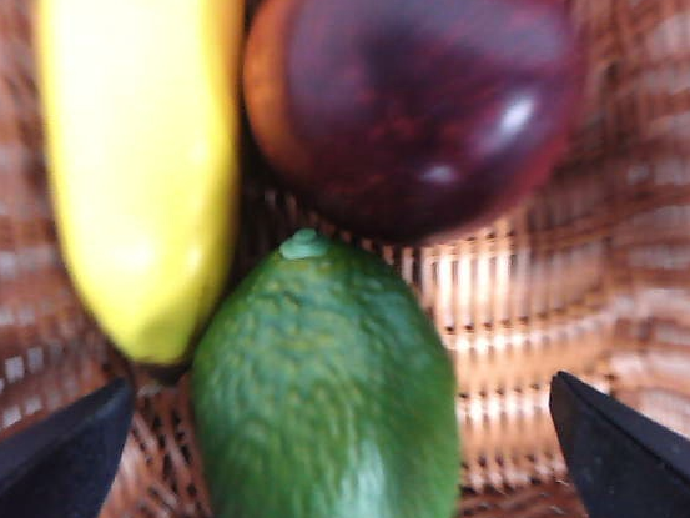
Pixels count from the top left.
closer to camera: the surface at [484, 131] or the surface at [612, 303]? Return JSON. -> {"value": "surface at [484, 131]"}
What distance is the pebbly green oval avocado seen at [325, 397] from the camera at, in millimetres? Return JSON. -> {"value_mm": 104}
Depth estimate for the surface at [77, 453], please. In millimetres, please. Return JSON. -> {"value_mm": 101}
